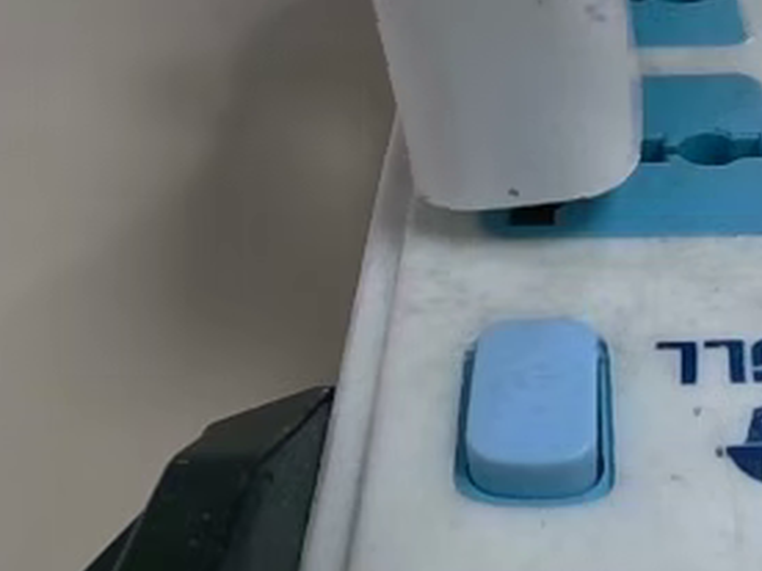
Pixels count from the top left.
1. With the camera held level facing north, which way from centre lies the power strip, west or east?
east
2. If this photo were rotated 180 degrees, would the power strip end up to the left or right of the switch?
left
3. Which half of the photo would a careless crop have to discard to lose the switch, left or right?
right
